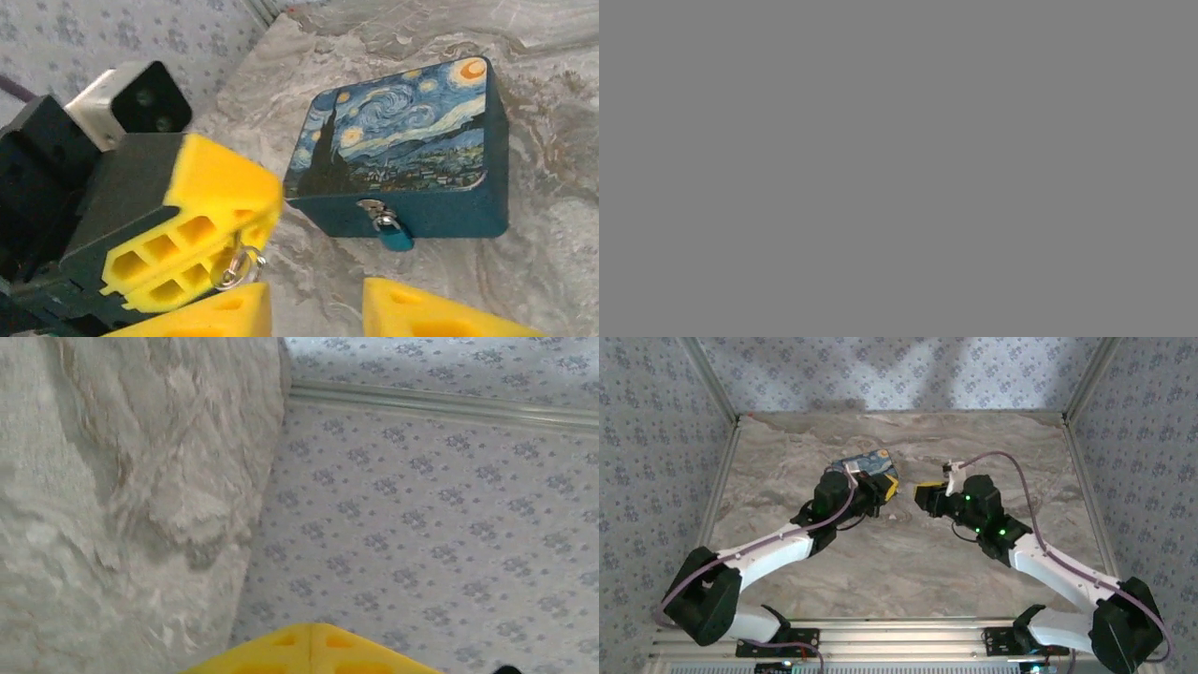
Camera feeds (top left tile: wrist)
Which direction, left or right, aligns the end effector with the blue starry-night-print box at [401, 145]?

right

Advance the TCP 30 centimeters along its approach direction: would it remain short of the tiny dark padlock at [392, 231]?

no

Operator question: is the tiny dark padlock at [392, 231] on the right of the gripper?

yes

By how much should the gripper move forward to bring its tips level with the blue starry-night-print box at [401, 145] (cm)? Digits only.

21.6

